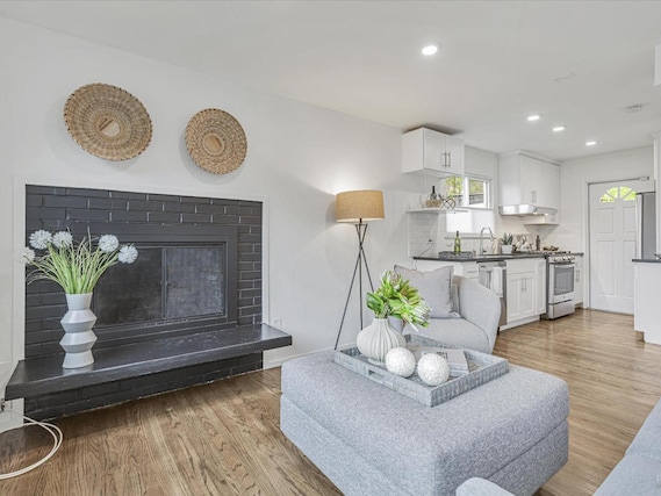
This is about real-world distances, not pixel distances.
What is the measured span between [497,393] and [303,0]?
2.25 meters

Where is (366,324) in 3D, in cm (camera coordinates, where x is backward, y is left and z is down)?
(-400, -39, 83)

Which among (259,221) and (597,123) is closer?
(259,221)

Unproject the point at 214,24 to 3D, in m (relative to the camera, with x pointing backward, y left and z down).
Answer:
(-2.32, 0.74, -1.41)

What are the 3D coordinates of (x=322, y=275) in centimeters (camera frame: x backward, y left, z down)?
(-364, 8, 27)

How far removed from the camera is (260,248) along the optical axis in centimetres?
324

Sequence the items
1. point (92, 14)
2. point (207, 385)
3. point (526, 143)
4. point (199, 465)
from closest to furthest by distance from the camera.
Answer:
point (199, 465)
point (92, 14)
point (207, 385)
point (526, 143)

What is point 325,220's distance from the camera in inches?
145

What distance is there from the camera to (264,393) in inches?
108

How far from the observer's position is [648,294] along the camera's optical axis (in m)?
4.05

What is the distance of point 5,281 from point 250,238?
163cm

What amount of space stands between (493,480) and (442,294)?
1937mm

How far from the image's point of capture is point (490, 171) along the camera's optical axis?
5.57m

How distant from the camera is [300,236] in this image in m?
3.49

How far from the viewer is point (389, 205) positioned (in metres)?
4.25

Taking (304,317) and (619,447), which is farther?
(304,317)

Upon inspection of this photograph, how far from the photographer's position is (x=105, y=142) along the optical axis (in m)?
2.47

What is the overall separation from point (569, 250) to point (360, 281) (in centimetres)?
420

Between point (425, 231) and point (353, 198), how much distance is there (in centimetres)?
155

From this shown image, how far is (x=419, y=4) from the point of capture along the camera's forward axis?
83.7 inches

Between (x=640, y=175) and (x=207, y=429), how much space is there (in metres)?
6.45

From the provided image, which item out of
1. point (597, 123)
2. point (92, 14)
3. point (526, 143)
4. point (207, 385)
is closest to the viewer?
point (92, 14)

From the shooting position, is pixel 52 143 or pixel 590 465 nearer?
pixel 590 465
